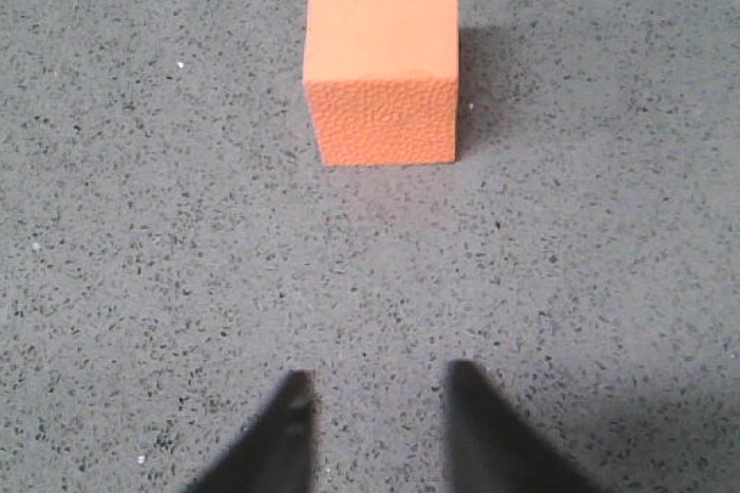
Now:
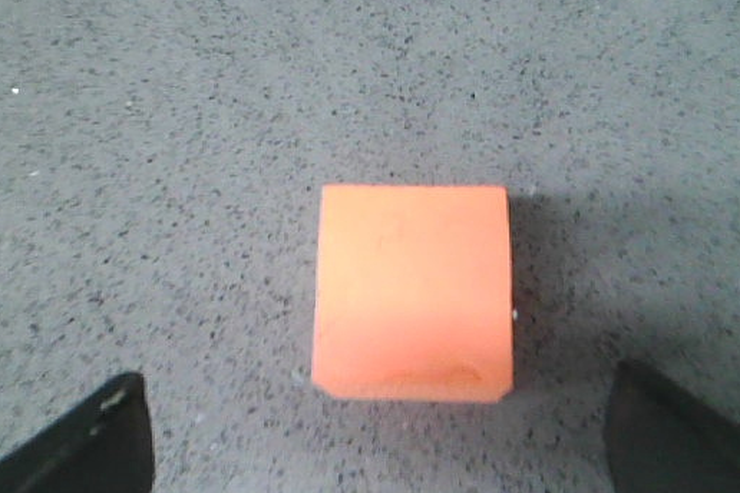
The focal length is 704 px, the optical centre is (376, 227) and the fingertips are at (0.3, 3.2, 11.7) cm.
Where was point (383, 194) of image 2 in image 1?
out of view
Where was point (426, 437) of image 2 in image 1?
[398, 190]
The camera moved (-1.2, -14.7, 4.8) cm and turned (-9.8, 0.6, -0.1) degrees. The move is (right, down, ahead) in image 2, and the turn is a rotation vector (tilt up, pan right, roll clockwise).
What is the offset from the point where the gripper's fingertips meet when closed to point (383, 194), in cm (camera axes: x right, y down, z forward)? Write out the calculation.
Match in image 1: out of view, so can't triangulate
Depth ≈ 22.8 cm
Right of the camera = (x − centre x) × depth / focal length = (383 − 376) × 22.8 / 704 = 0.2 cm
Down from the camera = (y − centre y) × depth / focal length = (194 − 227) × 22.8 / 704 = -1.1 cm
From the fingertips = (right, down, depth) − fingertips = (0.2, -1.1, 22.8) − (0.3, 3.2, 11.7) = (-0.1, -4.3, 11.1) cm
Between the fingers? no
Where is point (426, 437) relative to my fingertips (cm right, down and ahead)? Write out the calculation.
Match in image 1: (398, 190)
Lens distortion: small
Without the rotation = (398, 190) rotated by (9.8, -0.6, 0.1) degrees = (391, 67)
Parallax in y = 67 − 437 = -370 px
Pixels from centre = 67 − 227 = -160 px
Depth = (focal length × move down − pixels from centre × move ahead) / parallax = (704 × (-14.7) − (-160) × 4.8) / (-370) = (-10348.8 − (-768)) / (-370) = -9580.8 / (-370) = 25.9 cm
Right of the camera = (x − centre x) × depth / focal length = (426 − 376) × 25.9 / 704 = 1.8 cm
Down from the camera = (y − centre y) × depth / focal length = (437 − 227) × 25.9 / 704 = 7.7 cm
From the fingertips = (right, down, depth) − fingertips = (1.8, 7.7, 25.9) − (0.3, 3.2, 11.7) = (1.5, 4.5, 14.2) cm
Between the fingers? no
